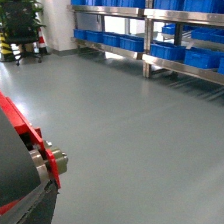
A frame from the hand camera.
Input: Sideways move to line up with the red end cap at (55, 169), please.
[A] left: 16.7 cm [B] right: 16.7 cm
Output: A
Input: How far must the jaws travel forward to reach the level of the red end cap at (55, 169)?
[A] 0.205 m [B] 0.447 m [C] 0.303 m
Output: C
